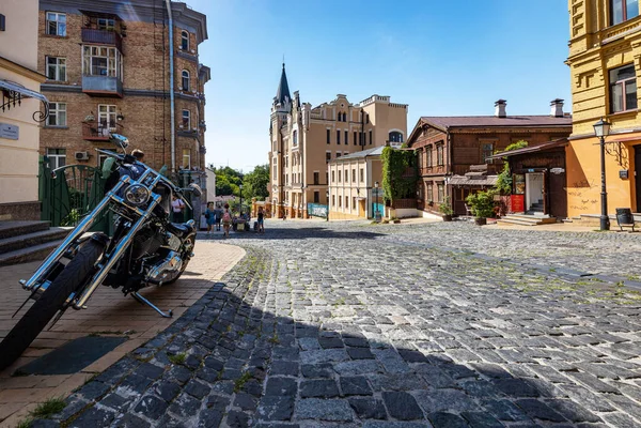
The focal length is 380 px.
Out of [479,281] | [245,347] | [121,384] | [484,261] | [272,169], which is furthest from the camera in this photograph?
[272,169]

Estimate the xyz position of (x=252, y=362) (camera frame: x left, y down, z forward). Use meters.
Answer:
(0.61, 1.34, 3.40)

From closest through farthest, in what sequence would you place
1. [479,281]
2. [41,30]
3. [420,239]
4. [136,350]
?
[136,350] → [479,281] → [420,239] → [41,30]

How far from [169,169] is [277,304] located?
23.5 meters

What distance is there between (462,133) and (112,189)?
96.5ft

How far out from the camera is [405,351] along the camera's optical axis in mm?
3648

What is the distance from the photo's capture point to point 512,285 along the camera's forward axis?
6.46 metres

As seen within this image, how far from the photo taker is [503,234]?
15781 millimetres

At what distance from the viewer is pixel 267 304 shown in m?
5.34

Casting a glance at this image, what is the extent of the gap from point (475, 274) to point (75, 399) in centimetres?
693

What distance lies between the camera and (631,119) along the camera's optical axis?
15.8 meters

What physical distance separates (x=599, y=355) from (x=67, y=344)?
4.76m

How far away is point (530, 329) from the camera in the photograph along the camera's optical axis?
4281 millimetres

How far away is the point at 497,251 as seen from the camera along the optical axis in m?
10.6

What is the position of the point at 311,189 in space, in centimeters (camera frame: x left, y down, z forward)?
(135, -358, 5597)

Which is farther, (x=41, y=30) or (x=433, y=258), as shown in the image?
(x=41, y=30)

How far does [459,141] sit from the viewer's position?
1156 inches

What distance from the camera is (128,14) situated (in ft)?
85.0

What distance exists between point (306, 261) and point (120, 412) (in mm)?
7115

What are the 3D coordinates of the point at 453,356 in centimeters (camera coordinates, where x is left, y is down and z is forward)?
(-125, 134, 352)

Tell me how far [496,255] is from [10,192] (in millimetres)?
11372

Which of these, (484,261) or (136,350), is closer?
(136,350)

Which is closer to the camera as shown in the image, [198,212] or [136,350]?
[136,350]
